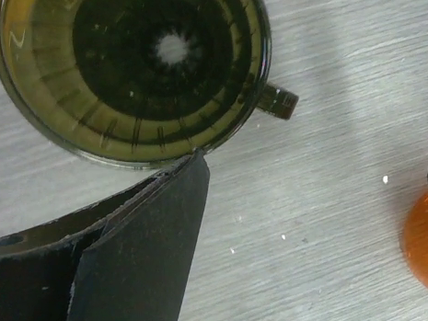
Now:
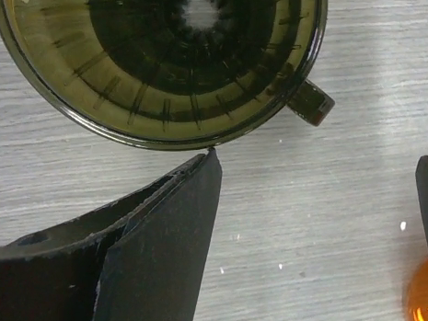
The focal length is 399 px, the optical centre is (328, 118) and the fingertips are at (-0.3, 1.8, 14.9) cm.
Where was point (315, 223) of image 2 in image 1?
[306, 193]
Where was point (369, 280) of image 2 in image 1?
[366, 234]
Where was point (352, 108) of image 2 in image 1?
[316, 84]
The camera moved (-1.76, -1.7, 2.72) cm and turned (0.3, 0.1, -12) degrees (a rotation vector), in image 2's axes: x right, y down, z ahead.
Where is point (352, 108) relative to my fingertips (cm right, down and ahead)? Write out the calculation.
Match in image 1: (316, 84)
Lens distortion: small
Without the rotation = (316, 84) rotated by (-0.3, -0.1, 12) degrees = (322, 84)
Disparity in x = 322 − 352 = -30 px
Pixels from centre = 322 − 328 = -6 px
Depth = (focal length × move right − pixels from centre × move ahead) ÷ disparity = (399 × (-1.76) − (-6) × 2.72) ÷ (-30) = (-702.24 − (-16.32)) ÷ (-30) = -685.92 ÷ (-30) = 22.9 cm
Right of the camera = (x − centre x) × depth ÷ focal length = (352 − 328) × 22.9 ÷ 399 = 1.4 cm
Down from the camera = (y − centre y) × depth ÷ focal length = (108 − 118) × 22.9 ÷ 399 = -0.6 cm
From the fingertips = (right, down, depth) − fingertips = (1.4, -0.6, 22.9) − (-0.3, 1.8, 14.9) = (1.7, -2.4, 8.0) cm
If I closed now, would that point be between the fingertips? no
